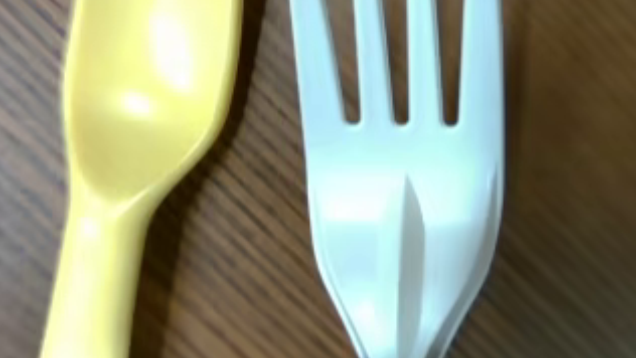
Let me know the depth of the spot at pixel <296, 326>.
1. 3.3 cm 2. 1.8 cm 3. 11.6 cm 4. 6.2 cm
3. 11.6 cm

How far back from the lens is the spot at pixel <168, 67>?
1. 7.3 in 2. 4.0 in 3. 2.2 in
2. 4.0 in

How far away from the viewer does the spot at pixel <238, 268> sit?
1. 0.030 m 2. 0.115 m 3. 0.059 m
2. 0.115 m

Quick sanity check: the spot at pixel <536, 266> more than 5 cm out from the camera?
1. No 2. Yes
2. Yes

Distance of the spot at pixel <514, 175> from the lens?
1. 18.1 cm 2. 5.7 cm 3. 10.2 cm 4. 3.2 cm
3. 10.2 cm

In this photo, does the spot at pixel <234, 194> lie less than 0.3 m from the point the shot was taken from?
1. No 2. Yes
2. Yes

